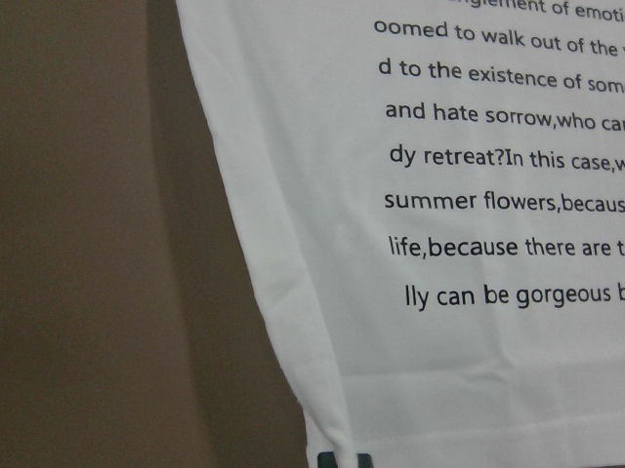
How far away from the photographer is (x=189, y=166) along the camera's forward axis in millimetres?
197

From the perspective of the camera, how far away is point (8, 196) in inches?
7.14

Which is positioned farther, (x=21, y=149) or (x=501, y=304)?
(x=501, y=304)

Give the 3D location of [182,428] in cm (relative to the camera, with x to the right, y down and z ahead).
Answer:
(-5.1, 7.5, 17.8)

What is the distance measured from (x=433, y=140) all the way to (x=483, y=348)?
10.1 centimetres

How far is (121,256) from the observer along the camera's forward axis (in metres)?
0.185

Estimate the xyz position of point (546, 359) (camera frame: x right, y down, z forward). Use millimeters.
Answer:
(109, 57, 211)

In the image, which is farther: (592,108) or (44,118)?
(592,108)

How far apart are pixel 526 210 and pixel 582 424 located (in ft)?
0.338

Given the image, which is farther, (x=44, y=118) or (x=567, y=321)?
(x=567, y=321)

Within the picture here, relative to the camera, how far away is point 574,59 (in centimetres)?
24.7

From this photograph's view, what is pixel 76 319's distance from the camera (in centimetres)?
17.8

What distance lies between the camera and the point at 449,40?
0.234m

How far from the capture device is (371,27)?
226mm

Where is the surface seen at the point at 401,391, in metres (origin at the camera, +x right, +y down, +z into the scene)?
(0.038, 0.067, 0.196)

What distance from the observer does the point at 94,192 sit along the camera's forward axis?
0.188m

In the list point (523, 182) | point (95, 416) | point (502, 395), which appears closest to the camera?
point (95, 416)

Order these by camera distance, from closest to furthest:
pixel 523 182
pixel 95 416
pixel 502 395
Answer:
pixel 95 416
pixel 502 395
pixel 523 182

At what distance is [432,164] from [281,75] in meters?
0.083

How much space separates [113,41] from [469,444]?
236mm

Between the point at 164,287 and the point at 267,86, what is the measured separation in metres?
0.101

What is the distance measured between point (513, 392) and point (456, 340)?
0.115 feet

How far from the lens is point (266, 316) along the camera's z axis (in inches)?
6.89
